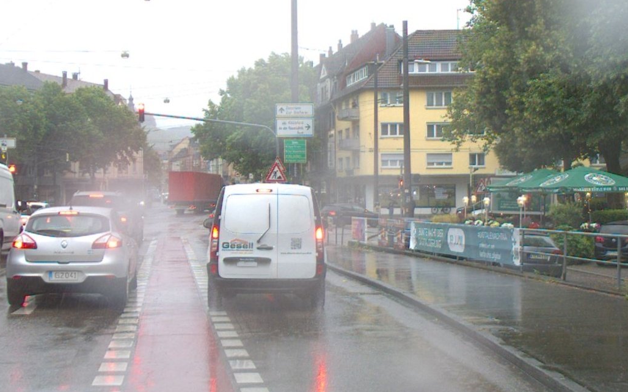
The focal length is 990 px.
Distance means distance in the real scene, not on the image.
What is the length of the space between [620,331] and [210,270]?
5535mm

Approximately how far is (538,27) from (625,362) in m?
38.8

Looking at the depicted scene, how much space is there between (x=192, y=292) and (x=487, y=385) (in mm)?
6222

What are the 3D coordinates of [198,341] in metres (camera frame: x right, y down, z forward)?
(-1.31, 1.56, 11.16)

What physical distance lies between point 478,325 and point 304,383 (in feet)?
10.1

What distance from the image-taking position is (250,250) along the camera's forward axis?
13.8m

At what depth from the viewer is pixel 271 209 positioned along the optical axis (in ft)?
45.5

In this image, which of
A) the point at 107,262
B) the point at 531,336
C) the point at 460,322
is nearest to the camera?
the point at 531,336

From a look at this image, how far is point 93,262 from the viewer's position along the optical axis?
14.5 meters

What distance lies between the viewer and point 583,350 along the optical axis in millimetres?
9357

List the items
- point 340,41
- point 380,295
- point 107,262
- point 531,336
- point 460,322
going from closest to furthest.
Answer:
point 531,336, point 460,322, point 107,262, point 380,295, point 340,41

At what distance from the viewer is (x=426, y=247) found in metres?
25.7

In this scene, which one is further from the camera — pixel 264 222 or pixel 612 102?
pixel 612 102

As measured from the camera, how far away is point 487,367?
29.9ft

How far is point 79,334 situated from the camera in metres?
14.4

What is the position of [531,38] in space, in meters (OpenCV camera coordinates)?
(11.02, -7.64, 49.79)

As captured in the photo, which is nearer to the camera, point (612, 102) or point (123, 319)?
point (123, 319)

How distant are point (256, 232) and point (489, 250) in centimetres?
837

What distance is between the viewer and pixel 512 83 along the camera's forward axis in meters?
48.4

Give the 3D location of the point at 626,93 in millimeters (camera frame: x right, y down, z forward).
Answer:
(7008, -2184, 21959)

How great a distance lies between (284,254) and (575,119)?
12.7m

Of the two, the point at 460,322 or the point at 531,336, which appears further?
the point at 460,322

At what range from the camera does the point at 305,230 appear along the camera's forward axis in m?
13.9
